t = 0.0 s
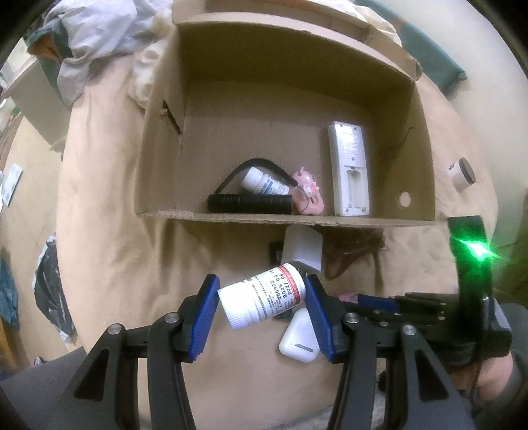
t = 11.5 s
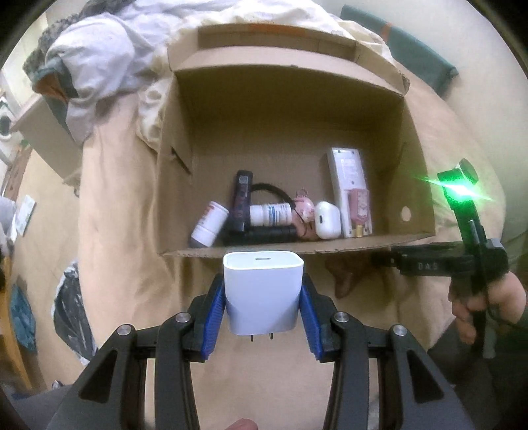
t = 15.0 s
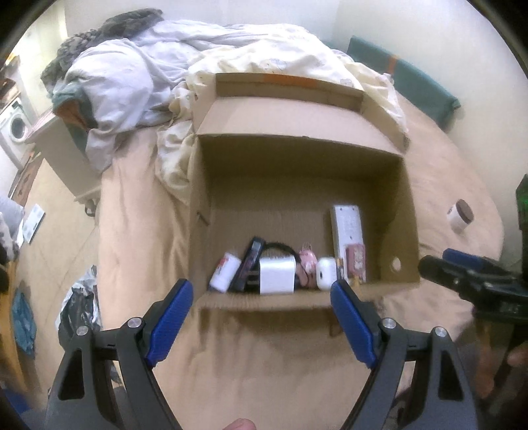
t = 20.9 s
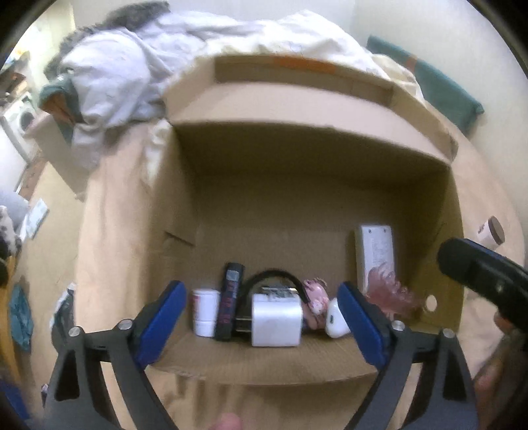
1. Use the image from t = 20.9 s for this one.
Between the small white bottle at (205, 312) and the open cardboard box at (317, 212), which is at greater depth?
open cardboard box
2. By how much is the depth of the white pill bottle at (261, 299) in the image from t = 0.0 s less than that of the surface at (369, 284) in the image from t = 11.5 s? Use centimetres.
12.9
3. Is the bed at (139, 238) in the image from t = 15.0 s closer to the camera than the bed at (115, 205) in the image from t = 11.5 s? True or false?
False.
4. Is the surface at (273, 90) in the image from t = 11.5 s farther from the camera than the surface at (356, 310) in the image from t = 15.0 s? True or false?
True.
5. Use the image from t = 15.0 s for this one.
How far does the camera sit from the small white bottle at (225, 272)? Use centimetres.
25.5
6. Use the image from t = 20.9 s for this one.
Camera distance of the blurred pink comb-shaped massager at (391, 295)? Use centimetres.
17.4
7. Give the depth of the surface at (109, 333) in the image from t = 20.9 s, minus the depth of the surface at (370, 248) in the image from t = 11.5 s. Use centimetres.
-10.3
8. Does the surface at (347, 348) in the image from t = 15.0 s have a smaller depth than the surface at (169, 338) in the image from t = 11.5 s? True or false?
False.
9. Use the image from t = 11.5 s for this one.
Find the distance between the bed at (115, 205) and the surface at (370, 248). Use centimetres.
31.9
